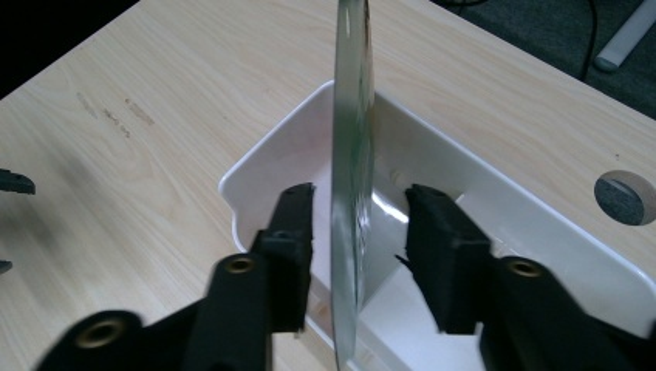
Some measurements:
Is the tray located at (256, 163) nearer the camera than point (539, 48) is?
yes

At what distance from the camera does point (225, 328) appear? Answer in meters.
It's about 0.054 meters away.

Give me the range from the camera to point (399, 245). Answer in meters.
I'd estimate 0.282 meters.

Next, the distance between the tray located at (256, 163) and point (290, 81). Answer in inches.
Roughly 6.3 inches.

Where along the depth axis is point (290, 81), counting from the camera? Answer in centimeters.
35.9 centimeters.

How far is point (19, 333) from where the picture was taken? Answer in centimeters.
28.5 centimeters.

